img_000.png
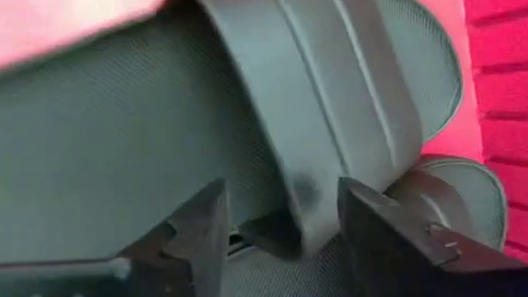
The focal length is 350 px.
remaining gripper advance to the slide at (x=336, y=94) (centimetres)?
3.1 centimeters
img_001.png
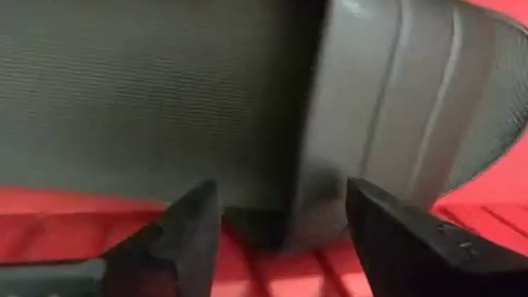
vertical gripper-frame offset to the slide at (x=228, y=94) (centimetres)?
up by 2.2 centimeters
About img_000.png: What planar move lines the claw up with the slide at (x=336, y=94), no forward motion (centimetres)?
right by 2.1 centimeters, up by 2.3 centimeters
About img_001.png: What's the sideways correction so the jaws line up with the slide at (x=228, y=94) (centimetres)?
left by 2.0 centimeters
